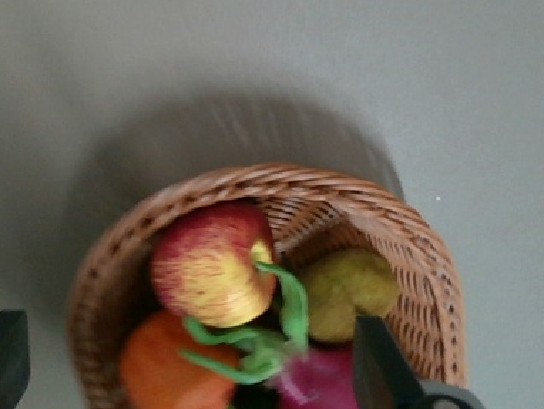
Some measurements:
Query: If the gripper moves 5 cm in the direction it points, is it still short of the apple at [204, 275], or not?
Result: yes
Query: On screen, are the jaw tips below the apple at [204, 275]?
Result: yes
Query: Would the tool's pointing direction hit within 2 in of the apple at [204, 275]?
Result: yes
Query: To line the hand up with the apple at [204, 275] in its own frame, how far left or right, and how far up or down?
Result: 0.2 cm to the left, then 2.3 cm down
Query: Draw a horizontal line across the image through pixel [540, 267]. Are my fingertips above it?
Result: no
